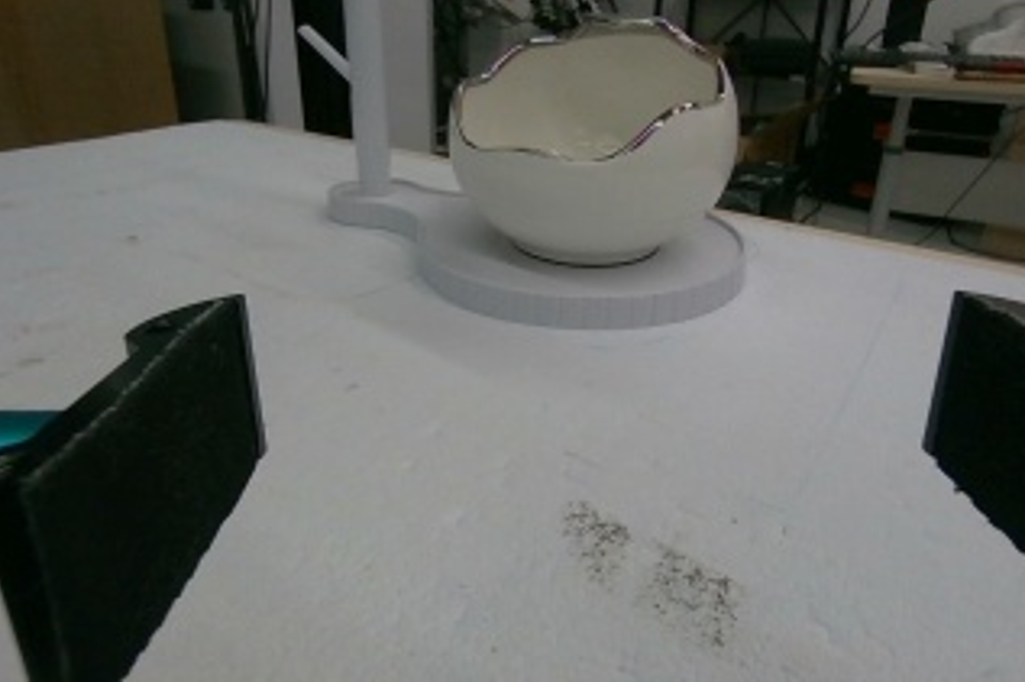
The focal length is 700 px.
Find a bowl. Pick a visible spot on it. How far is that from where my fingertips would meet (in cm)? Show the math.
Where the fingertips would meet: at (571, 347), depth ~ 11.2 cm
Bowl: at (590, 134), depth ~ 37.8 cm
Ahead = object depth - fingertip depth = 37.8 - 11.2 = 26.6 cm
Right of the fingertips ~ 3.2 cm
Down from the fingertips ~ -9.5 cm
Total distance = sqrt(ahead**2 + right**2 + down**2) = sqrt(26.6**2 + 3.2**2 + (-9.5)**2) = 28.4 cm
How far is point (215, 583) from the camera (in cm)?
17.1
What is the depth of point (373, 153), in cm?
42.7
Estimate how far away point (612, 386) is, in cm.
25.8
